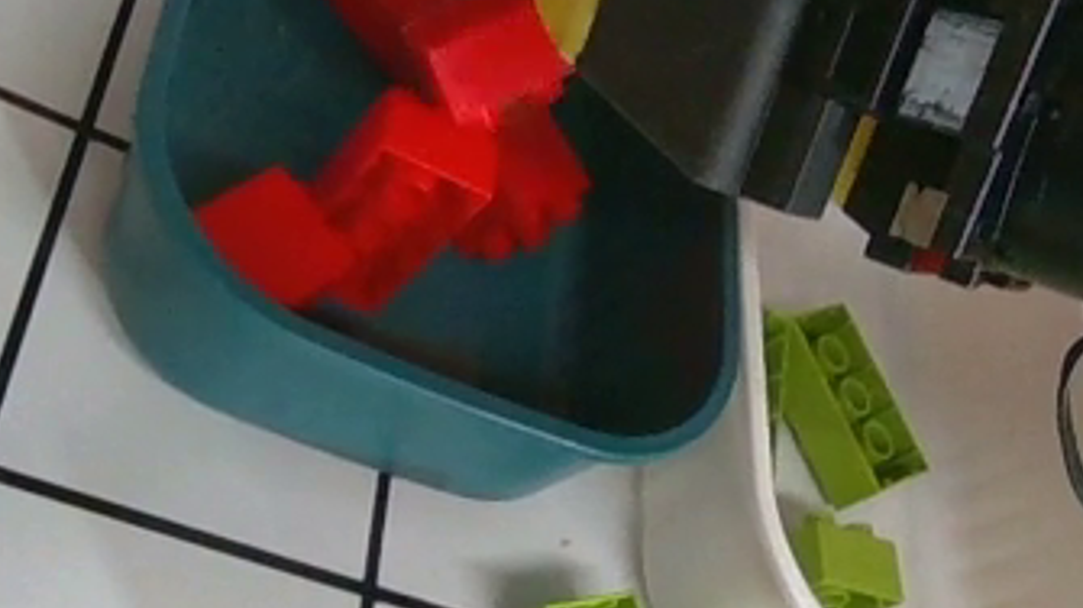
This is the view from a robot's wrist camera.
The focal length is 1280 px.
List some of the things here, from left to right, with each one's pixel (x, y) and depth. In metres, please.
- red toy brick: [269, 227]; 0.309 m
- red toy brick: [408, 179]; 0.308 m
- red toy brick: [541, 182]; 0.369 m
- green toy brick: [835, 402]; 0.410 m

